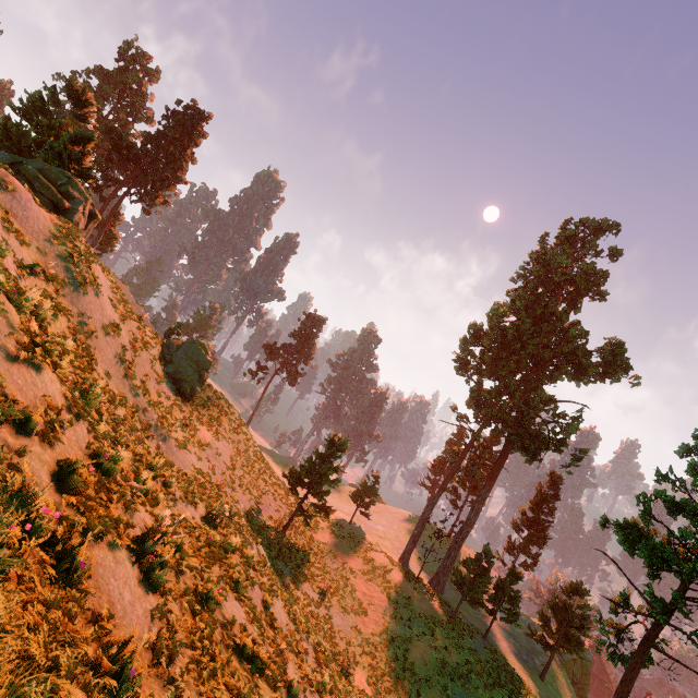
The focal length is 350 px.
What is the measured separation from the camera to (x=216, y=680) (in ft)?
19.9

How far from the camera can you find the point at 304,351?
60.4m

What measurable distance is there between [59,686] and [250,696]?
529cm

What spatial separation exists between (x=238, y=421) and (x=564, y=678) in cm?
4025

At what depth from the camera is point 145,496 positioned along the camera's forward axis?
9195 mm

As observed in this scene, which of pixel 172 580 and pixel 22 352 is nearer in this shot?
pixel 22 352

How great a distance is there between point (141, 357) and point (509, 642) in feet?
132

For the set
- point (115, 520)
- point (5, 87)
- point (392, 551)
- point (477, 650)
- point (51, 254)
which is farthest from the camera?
point (5, 87)

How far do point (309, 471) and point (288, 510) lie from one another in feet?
20.8

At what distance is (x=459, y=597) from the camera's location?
35.9 metres

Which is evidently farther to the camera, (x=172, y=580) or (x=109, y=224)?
(x=109, y=224)

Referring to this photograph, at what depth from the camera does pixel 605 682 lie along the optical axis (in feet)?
212

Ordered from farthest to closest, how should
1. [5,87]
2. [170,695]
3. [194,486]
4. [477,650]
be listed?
1. [5,87]
2. [477,650]
3. [194,486]
4. [170,695]

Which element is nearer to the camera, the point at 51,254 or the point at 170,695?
the point at 170,695

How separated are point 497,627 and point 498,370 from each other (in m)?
25.2

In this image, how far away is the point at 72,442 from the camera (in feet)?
19.6

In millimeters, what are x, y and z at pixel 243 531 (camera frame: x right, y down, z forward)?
(-4224, 7332, 14008)

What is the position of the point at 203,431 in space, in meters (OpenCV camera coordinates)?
(-9.75, 5.51, 23.36)

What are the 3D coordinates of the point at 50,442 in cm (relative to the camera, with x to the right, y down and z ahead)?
(-454, 142, 532)

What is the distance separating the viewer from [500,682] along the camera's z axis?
23656mm

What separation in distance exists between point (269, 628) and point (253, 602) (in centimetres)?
89

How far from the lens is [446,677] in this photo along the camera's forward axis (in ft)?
70.9

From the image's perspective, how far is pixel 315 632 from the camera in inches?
723
